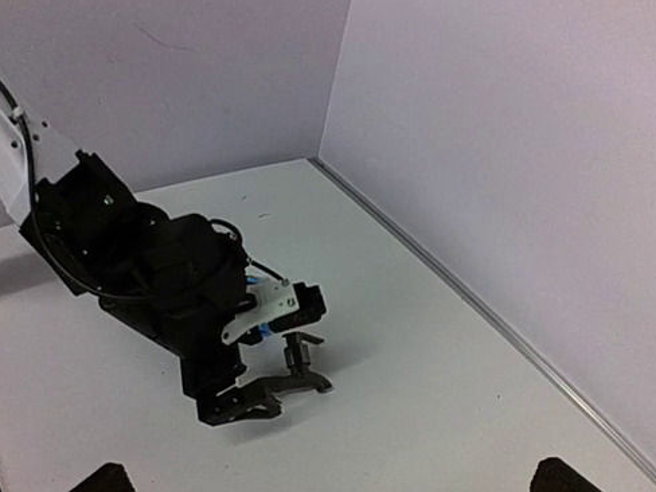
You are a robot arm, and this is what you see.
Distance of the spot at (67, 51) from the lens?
Close to 59.4 cm.

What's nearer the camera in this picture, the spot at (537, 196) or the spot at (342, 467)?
Looks like the spot at (342, 467).

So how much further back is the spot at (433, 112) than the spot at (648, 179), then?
Roughly 27.0 cm farther from the camera.

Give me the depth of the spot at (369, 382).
Estimated at 57.6 cm.

